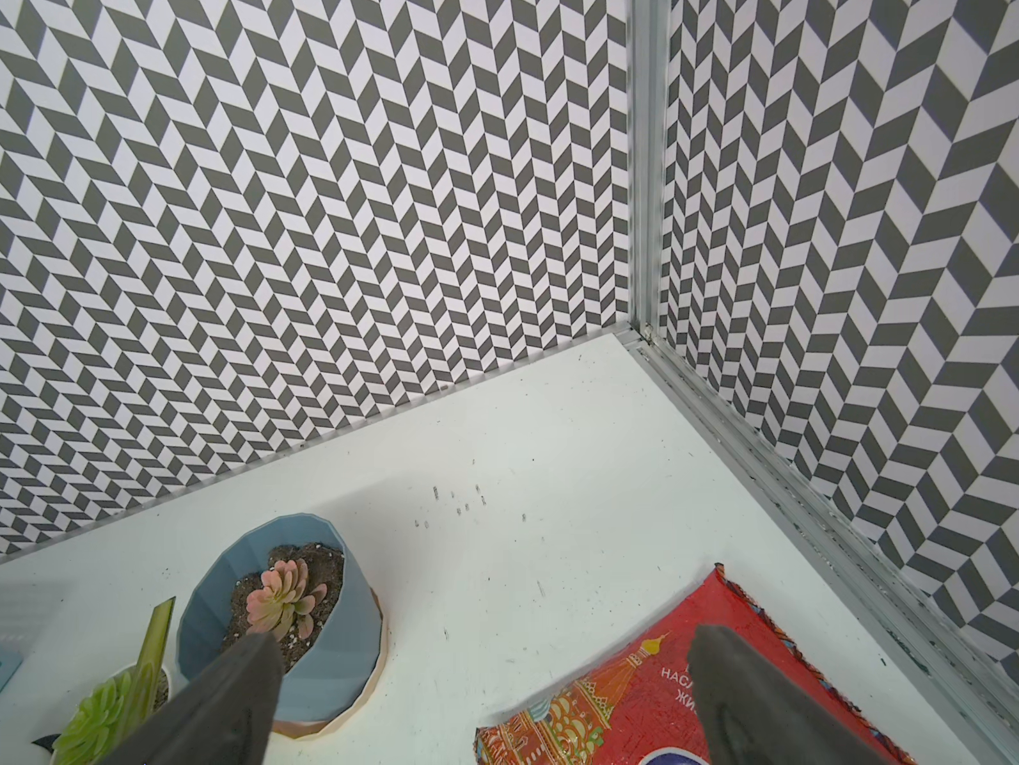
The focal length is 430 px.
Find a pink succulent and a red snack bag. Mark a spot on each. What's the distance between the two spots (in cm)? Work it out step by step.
Pink succulent: pixel (279, 603), depth: about 32.1 cm
Red snack bag: pixel (620, 718), depth: about 28.8 cm
Offset in the image plane: about 24.8 cm
Depth offset = 32.1 - 28.8 = 3.3 cm
Total distance = sqrt(offset in the image plane^2 + depth offset^2) = sqrt(24.8^2 + 3.3^2) = 25.0 cm
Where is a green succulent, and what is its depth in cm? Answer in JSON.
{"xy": [91, 728], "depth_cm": 31.1}
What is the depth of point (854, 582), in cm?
35.6
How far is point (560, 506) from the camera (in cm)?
45.7
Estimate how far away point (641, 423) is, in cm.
50.6
